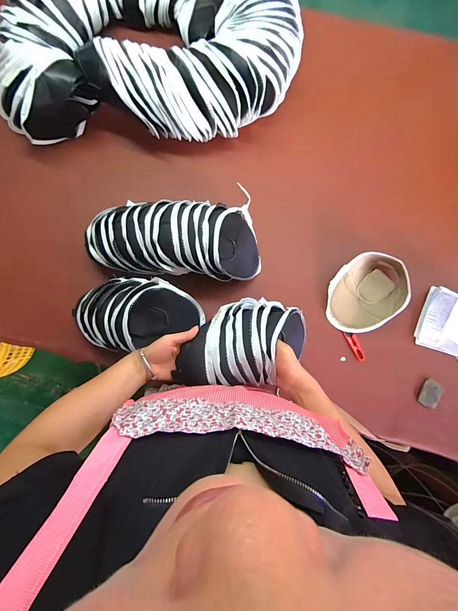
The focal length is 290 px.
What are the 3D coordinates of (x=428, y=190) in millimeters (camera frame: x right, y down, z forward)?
(600, -346, 880)

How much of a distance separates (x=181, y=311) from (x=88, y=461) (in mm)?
486

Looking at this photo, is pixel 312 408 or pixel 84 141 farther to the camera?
pixel 84 141

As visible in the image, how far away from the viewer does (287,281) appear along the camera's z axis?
79.0cm

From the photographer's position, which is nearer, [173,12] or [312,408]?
[312,408]

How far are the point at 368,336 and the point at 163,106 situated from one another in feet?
2.499

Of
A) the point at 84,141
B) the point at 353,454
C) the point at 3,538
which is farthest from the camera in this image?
the point at 84,141

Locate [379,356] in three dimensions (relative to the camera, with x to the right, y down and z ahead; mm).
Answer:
(375, 126, 727)

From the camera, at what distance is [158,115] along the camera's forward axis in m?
0.727

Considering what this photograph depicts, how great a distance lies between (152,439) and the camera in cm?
28.7

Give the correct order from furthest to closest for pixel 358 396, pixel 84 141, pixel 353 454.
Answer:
pixel 84 141, pixel 358 396, pixel 353 454

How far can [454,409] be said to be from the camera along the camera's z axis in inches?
28.10

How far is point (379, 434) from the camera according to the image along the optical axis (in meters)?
0.700

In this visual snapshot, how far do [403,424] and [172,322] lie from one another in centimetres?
61.4

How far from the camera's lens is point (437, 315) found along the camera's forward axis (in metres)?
0.737

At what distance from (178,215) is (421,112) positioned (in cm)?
80.4

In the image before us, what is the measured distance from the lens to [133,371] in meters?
0.538

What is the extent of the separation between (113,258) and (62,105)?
1.333ft

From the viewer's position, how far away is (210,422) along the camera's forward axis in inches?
12.29

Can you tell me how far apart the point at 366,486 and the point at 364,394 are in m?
0.497

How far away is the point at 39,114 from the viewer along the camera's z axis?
2.337ft

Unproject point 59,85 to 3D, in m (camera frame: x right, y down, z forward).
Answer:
(-0.395, -0.512, 0.680)

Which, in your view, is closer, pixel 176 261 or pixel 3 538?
pixel 3 538
